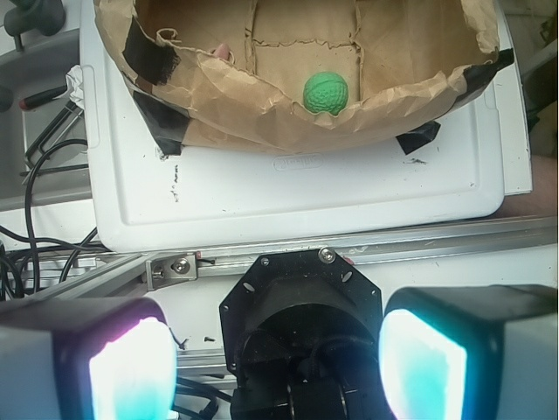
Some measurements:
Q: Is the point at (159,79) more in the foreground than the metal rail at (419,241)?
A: Yes
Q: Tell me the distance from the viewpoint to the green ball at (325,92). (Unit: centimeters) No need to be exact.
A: 24 cm
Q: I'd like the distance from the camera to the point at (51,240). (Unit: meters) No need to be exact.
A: 0.30 m
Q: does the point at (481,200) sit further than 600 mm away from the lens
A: No
